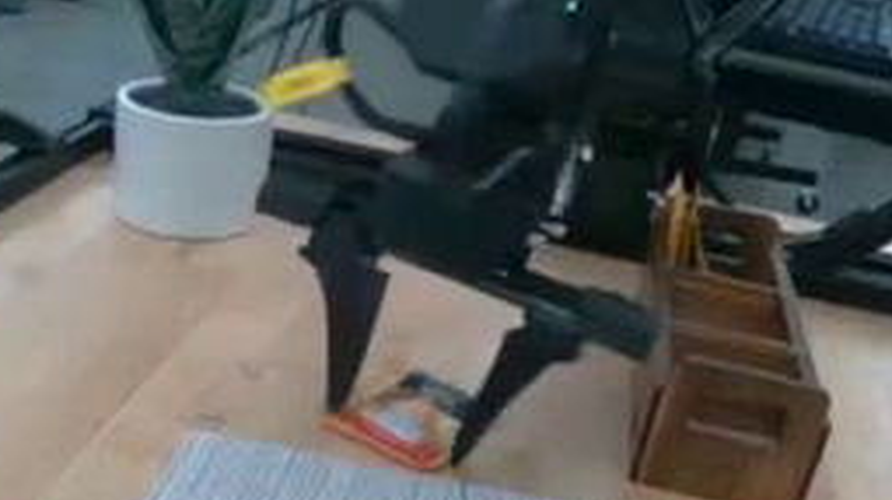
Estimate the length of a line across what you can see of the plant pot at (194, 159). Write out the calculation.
Real size ≈ 9.1 cm
Edges: (176, 239), (197, 90)
Apparent size = √((197 − 176)² + (239 − 90)²) = 150 px
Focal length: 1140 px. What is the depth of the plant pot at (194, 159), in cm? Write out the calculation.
Depth = focal length × real size ÷ apparent size = 1140 × 9.1 ÷ 150 = 69.2 cm
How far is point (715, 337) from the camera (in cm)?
53.3
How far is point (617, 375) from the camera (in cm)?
60.0
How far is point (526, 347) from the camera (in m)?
0.48
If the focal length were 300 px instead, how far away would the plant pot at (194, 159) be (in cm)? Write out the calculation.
Depth = focal length × real size ÷ apparent size = 300 × 9.1 ÷ 150 = 18.2 cm
